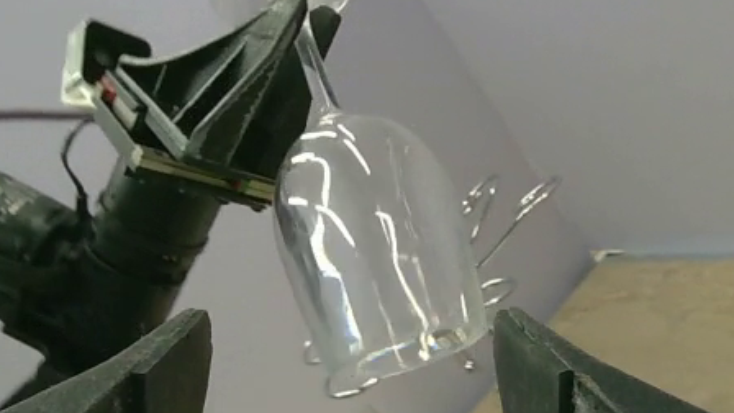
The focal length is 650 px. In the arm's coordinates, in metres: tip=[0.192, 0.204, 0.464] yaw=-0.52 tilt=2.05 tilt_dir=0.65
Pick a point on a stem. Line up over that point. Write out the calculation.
Stem: pixel (307, 48)
Going straight down, the gripper lands: below the image
Offset right in the image ≈ 0.023 m
Offset up in the image ≈ 0.140 m
Image right, in the arm's axes = (cos(yaw), sin(yaw)) = (cos(-0.52), sin(-0.52)) = (0.868, -0.497)
Image up, in the arm's axes = (-sin(yaw), cos(yaw)) = (0.497, 0.868)
Move = offset right * image right + offset up * image up = 0.023 * (0.868, -0.497) + 0.140 * (0.497, 0.868) = (0.090, 0.110) m
Goal = tip + move = (0.192, 0.204) + (0.090, 0.110) = (0.282, 0.314) m
Length of the move = sqrt(0.090^2 + 0.110^2) = 0.142 m
Lined up to begin with (within 0.02 m)? 0.142 >= 0.02, so no
